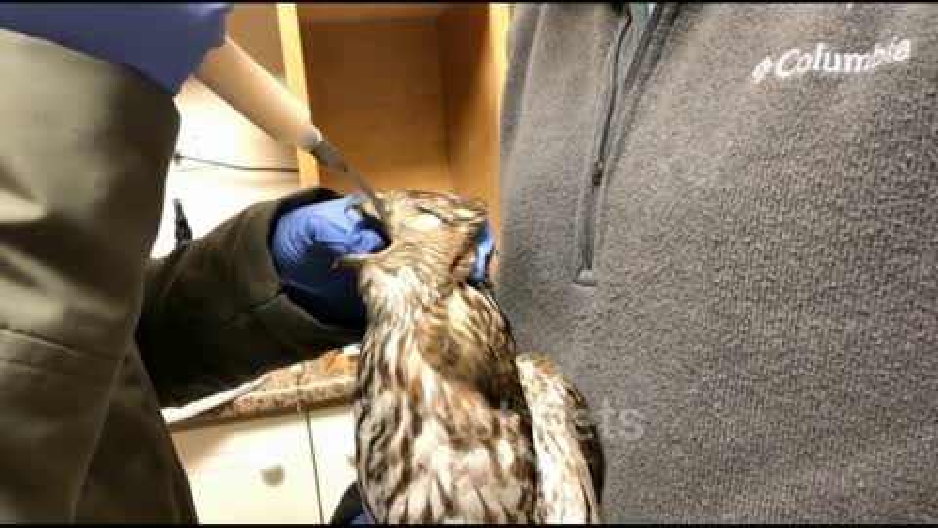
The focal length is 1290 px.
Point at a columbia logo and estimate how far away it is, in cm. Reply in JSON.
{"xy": [831, 61], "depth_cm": 58.7}
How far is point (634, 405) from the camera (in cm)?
59.3
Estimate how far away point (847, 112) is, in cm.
57.0
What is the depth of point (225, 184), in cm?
42.5
